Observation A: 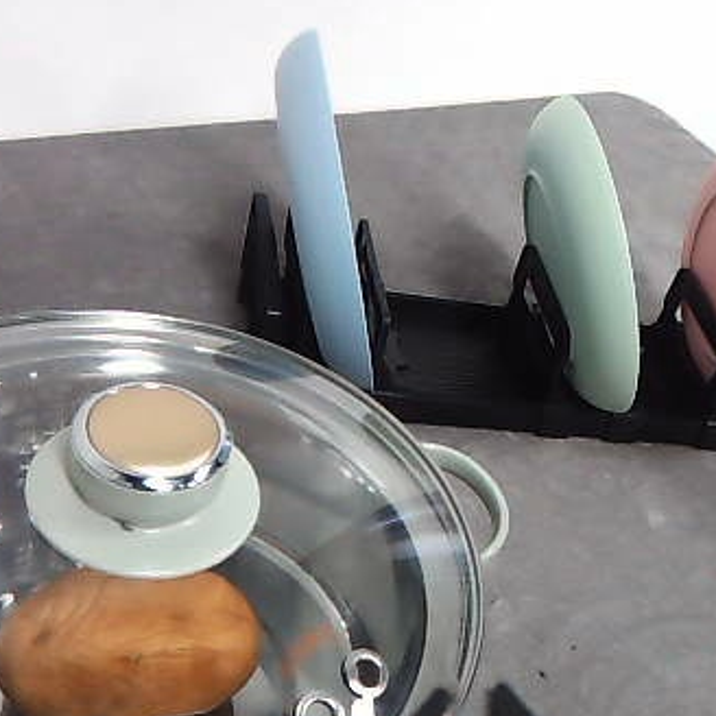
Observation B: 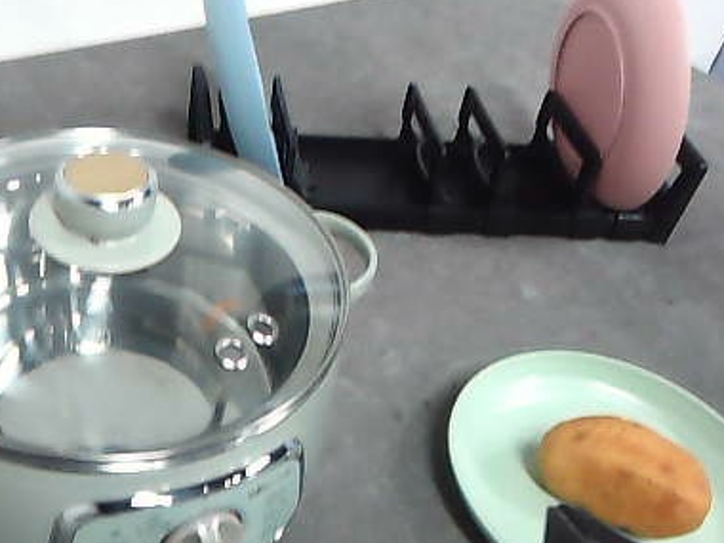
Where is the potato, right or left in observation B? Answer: right
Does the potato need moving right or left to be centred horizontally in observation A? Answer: right
